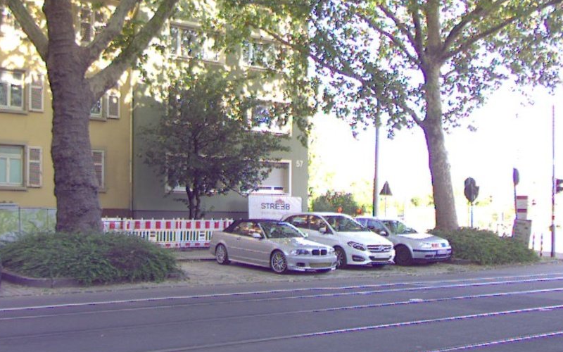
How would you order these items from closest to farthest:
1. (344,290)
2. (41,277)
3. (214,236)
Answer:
(344,290)
(41,277)
(214,236)

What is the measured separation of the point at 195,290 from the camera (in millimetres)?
12500

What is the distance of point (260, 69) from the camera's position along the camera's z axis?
28369mm

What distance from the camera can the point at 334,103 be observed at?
26.7 metres

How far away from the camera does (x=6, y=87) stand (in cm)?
2675

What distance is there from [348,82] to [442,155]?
5219mm

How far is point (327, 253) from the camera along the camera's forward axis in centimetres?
1845

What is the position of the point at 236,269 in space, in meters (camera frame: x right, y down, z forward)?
(-1.21, 2.36, 18.20)

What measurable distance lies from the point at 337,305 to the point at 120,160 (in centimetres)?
2056

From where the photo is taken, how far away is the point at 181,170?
2619cm

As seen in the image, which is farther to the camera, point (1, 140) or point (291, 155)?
point (291, 155)

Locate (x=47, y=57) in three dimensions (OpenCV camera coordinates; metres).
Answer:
(-5.49, -2.68, 15.84)

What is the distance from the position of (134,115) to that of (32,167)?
5.00 meters

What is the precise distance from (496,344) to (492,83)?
1117 inches

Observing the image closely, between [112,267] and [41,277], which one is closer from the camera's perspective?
[41,277]

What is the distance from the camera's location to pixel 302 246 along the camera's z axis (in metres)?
18.0

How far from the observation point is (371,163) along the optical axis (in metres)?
36.1

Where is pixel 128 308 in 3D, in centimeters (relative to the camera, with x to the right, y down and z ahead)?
(-225, 186, 992)

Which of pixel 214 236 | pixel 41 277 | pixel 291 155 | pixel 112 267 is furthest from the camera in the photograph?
pixel 291 155

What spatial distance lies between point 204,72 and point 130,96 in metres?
3.94

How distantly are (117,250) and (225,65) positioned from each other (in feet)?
61.4

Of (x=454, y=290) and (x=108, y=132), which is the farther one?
(x=108, y=132)

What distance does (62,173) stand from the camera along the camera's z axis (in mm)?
15821
